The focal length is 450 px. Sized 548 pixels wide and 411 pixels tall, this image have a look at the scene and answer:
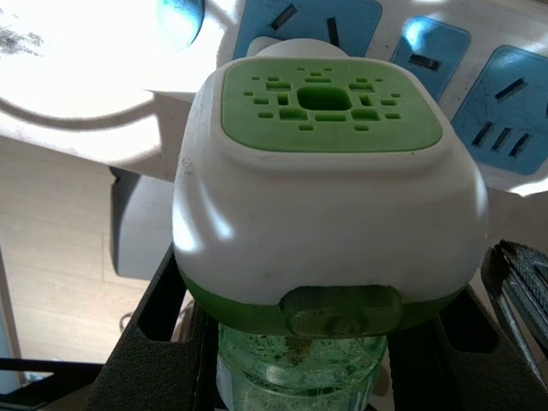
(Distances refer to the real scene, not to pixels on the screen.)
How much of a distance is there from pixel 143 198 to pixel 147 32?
0.711 meters

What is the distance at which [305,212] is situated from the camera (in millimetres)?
71

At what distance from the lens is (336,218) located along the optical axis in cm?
7.1

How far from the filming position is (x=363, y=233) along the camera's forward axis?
2.82 inches

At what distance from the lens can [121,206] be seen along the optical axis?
0.892 metres

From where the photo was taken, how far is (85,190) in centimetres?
116.2

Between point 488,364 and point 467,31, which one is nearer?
point 488,364

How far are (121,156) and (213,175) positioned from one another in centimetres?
13.3

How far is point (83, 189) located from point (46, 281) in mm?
429

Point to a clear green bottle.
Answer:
(297,384)

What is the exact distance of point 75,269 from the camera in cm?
135.6

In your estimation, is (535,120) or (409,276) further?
(535,120)

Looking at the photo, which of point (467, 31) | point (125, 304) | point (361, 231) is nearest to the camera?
point (361, 231)

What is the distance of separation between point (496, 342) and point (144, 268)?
3.112 feet

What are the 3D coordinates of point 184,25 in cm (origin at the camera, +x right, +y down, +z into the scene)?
(-3.0, -6.1, 15.5)

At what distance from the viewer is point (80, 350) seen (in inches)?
64.08

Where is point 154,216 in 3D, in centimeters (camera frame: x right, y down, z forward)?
(-23.1, 2.2, 87.1)

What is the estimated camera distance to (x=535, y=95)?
0.147 m
